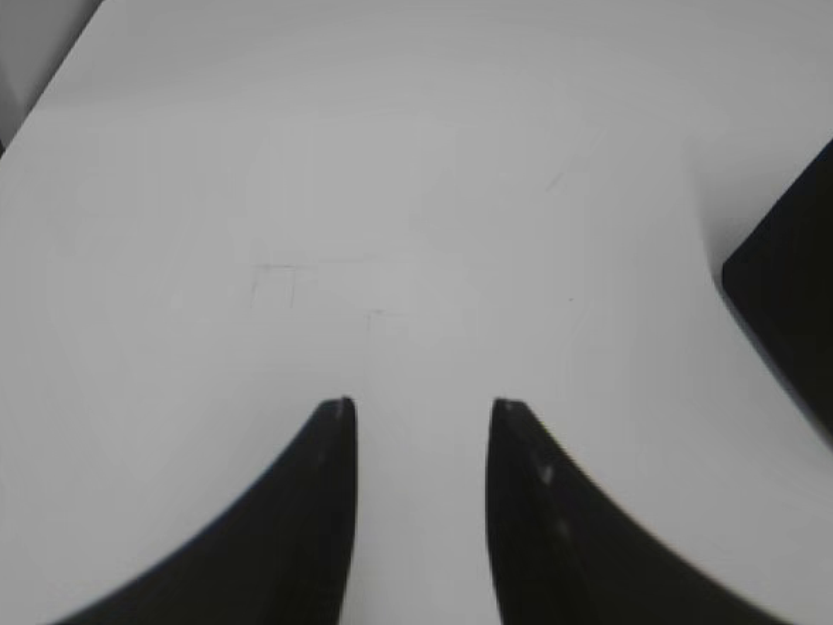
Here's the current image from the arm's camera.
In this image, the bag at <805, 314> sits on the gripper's right.
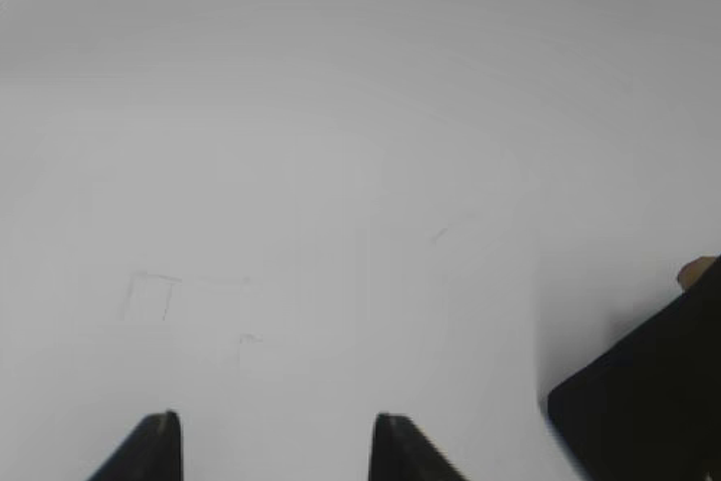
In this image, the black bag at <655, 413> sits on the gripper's right.
